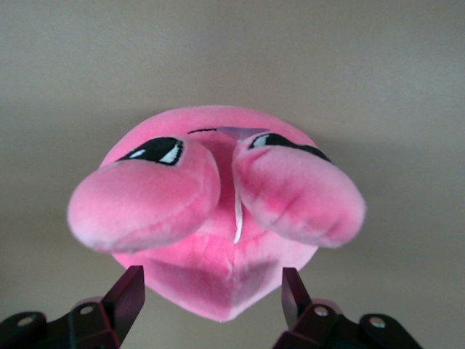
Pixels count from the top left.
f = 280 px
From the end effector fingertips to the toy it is 80 mm.
